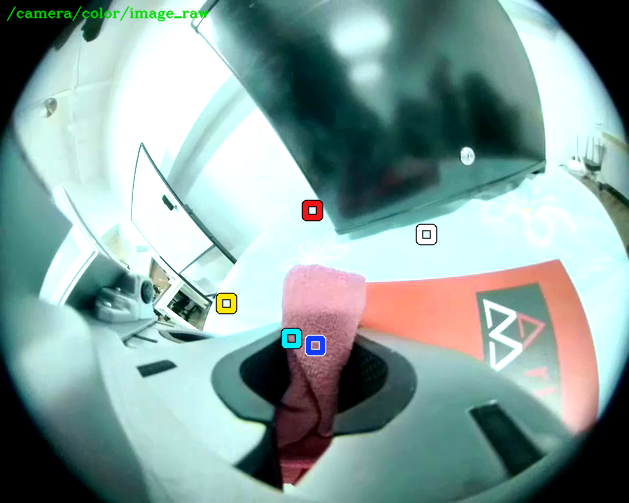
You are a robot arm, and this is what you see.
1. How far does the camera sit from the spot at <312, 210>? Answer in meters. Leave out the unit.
0.491
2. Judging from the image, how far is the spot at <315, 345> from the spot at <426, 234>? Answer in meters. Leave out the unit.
0.196
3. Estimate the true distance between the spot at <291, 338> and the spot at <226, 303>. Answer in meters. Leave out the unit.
0.362
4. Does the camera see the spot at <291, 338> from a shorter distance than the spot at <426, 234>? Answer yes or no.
Yes.
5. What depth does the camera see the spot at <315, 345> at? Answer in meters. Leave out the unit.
0.054
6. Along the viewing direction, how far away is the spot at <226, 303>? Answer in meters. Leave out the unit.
0.329
